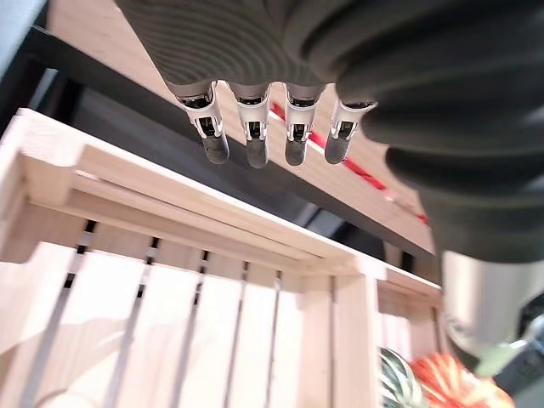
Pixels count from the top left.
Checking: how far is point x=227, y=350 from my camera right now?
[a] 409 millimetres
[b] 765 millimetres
a

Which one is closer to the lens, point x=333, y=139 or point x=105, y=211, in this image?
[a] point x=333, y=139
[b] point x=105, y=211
a

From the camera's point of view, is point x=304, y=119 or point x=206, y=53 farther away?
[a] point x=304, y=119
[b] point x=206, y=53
a

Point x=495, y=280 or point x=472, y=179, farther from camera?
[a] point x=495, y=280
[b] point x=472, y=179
a

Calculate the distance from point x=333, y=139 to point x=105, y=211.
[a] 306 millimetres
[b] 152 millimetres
a

